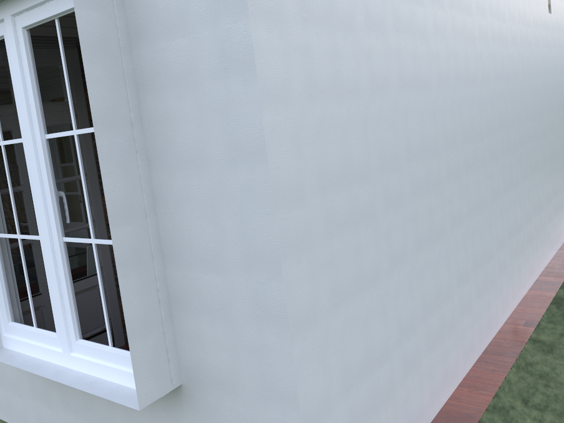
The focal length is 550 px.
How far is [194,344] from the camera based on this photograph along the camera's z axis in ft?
8.54

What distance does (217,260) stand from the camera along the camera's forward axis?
7.86 feet

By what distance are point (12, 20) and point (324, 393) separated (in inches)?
93.1

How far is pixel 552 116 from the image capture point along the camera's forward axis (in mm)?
6300

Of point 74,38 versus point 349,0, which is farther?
point 74,38

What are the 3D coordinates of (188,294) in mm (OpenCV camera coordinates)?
(-432, 382, 2557)

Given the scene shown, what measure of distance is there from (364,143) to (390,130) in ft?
1.02

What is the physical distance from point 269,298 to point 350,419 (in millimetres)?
794

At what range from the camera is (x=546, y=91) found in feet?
19.9

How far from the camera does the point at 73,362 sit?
3.02m

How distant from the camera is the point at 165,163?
2466 mm

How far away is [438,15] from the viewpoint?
140 inches

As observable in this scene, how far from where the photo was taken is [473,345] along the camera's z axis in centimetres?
401

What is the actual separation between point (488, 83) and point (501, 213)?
107 centimetres

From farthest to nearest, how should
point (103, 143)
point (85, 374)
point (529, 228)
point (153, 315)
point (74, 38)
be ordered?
point (529, 228) > point (74, 38) > point (85, 374) > point (153, 315) > point (103, 143)

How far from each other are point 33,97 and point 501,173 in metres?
3.62

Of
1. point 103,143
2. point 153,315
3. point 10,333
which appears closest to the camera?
point 103,143

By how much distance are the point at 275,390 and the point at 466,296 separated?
6.67ft

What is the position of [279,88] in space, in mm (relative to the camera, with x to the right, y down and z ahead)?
(-9, -491, 2177)

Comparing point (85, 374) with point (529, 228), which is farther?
point (529, 228)

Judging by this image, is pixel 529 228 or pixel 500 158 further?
pixel 529 228

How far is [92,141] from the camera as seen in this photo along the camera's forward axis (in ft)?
15.9

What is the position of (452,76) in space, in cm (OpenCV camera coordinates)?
(115, -92, 374)
